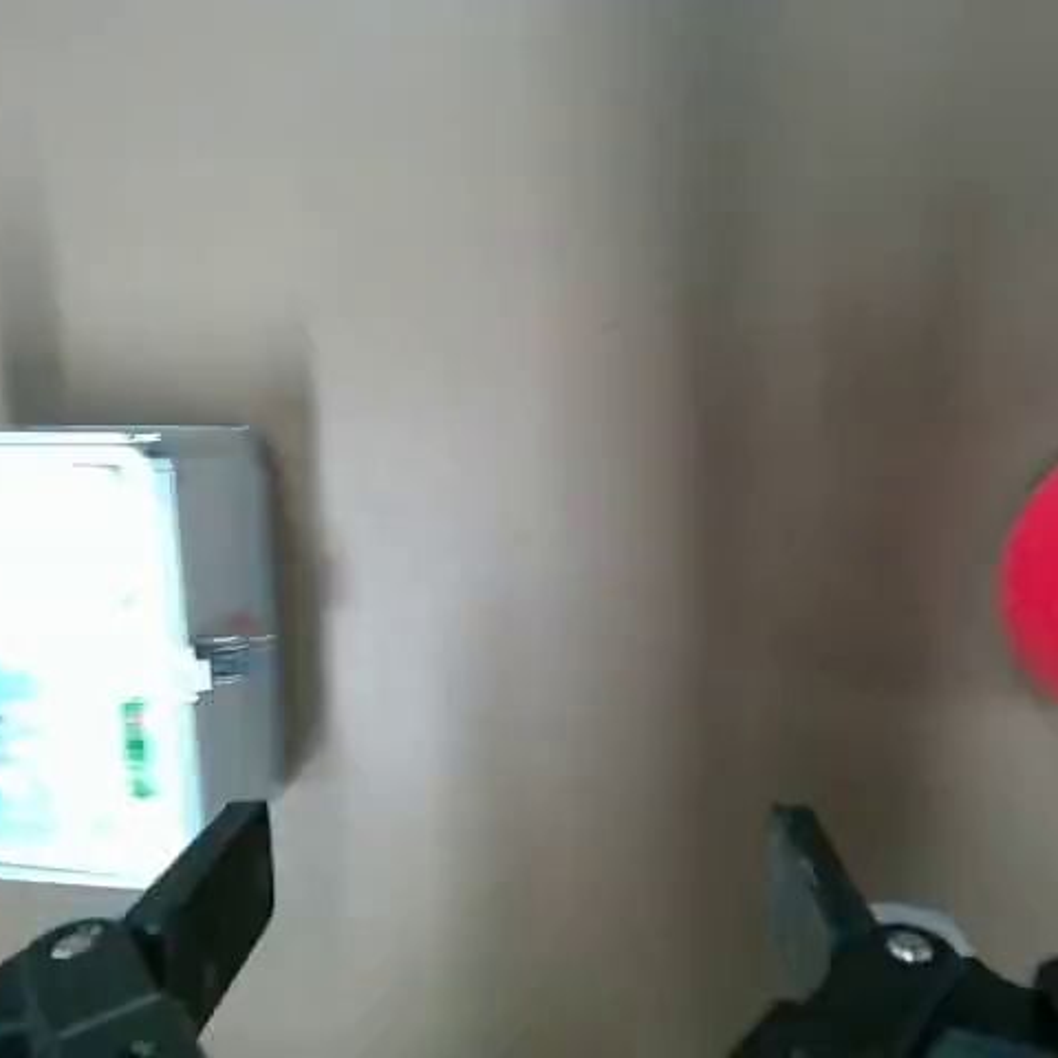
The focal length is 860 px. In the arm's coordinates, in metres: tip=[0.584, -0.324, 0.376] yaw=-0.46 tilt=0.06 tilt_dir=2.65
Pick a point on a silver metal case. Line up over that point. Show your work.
Silver metal case: pixel (71, 651)
Spot straight below the gripper: (605, 544)
Gap right in the picture ≈ -0.298 m
Gap up in the picture ≈ -0.050 m
Picture right, in the arm's axes = (cos(yaw), sin(yaw)) = (cos(-0.46), sin(-0.46)) = (0.896, -0.444)
Picture up, in the arm's axes = (-sin(yaw), cos(yaw)) = (0.444, 0.896)
Move = gap right · picture right + gap up · picture up = -0.298 · (0.896, -0.444) + (-0.050) · (0.444, 0.896) = (-0.289, 0.088) m
New position = tip + move = (0.584, -0.324) + (-0.289, 0.088) = (0.295, -0.236) m
Distance to move = √((-0.289)² + 0.088²) = 0.302 m
Lined up to begin with (within 0.02 m)? 0.302 ≥ 0.02, so no
